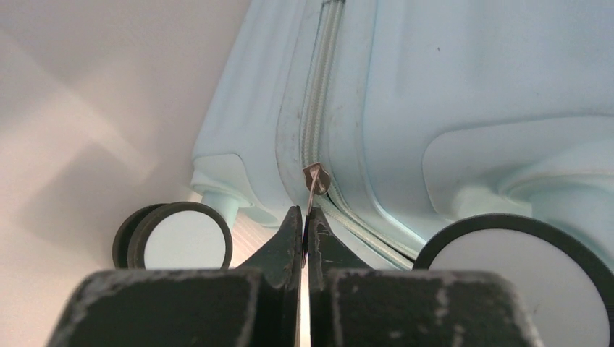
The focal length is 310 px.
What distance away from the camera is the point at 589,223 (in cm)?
10.8

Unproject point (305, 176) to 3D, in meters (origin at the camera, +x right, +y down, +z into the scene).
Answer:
(-0.001, 0.001, 0.159)

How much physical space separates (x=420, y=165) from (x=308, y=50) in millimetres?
94

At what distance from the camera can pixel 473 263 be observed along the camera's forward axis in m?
0.117

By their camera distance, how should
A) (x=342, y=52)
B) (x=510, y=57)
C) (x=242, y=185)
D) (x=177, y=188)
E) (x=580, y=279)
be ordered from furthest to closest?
(x=177, y=188) > (x=242, y=185) > (x=342, y=52) > (x=510, y=57) > (x=580, y=279)

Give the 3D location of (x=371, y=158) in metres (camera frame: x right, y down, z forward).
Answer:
(0.030, -0.008, 0.150)

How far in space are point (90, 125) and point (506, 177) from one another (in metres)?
0.233

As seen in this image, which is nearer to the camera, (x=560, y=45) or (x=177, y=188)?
(x=560, y=45)

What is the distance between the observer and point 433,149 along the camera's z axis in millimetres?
134

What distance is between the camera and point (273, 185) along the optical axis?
182 mm

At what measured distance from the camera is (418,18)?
15.5 cm

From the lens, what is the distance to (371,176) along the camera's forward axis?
0.153 metres

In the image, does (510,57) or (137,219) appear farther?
(137,219)

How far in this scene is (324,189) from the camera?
156 mm

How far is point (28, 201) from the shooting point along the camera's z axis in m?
0.180

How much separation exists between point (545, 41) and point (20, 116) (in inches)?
10.31

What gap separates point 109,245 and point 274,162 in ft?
0.435

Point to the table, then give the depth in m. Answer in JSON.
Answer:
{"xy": [87, 108], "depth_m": 0.195}
